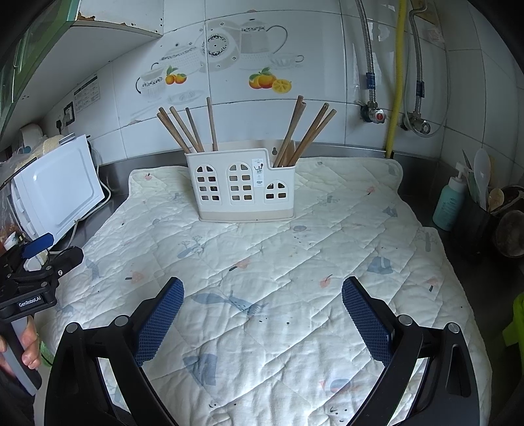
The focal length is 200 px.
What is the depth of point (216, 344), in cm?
19.4
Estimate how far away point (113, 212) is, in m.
0.496
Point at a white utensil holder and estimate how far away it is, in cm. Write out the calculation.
Location: (232, 191)
Edge pixels: (192, 184), (294, 178)
Size in the image = √((294 - 192)² + (184 - 178)²) = 102 px
Real size ≈ 18.7 cm
Depth = focal length × real size / size in the image = 200 × 18.7 / 102 = 36.7 cm
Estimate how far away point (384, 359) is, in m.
0.055
